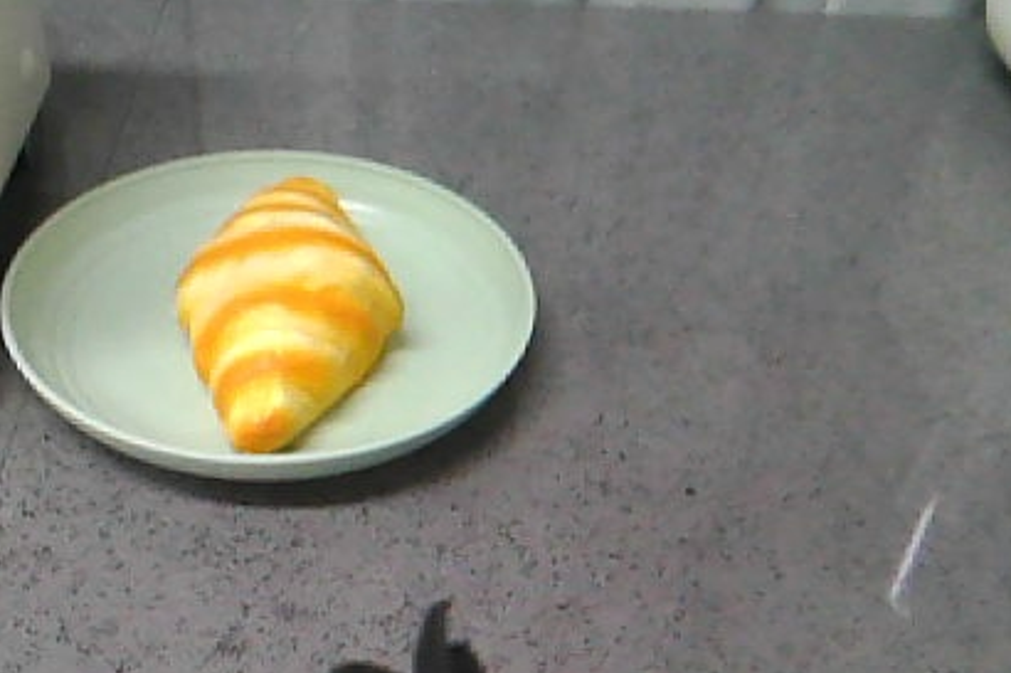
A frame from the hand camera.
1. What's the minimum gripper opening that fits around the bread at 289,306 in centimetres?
7.8
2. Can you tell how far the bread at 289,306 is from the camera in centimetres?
41.7
